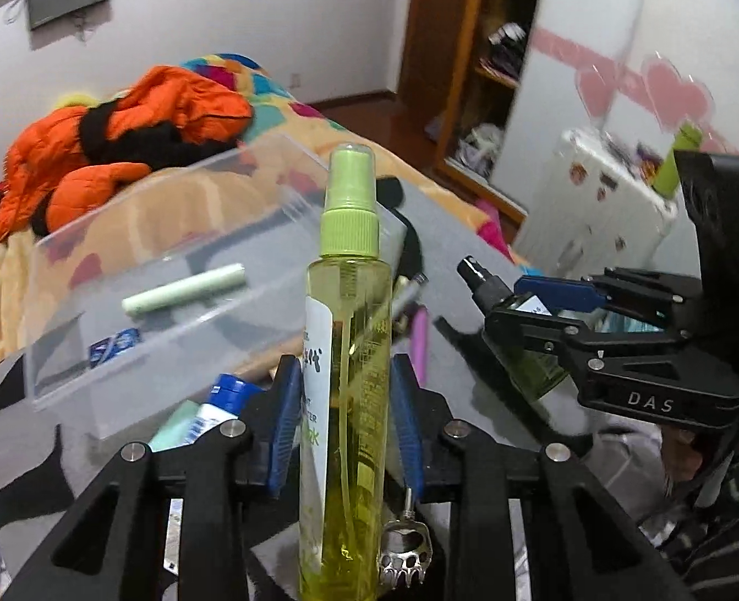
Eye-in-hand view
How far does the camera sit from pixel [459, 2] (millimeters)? 1392
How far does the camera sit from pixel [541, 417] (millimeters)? 222
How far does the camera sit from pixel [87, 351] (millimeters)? 202
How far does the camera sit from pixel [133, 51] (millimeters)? 951
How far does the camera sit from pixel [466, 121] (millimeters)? 1409
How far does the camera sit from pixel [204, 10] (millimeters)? 1036
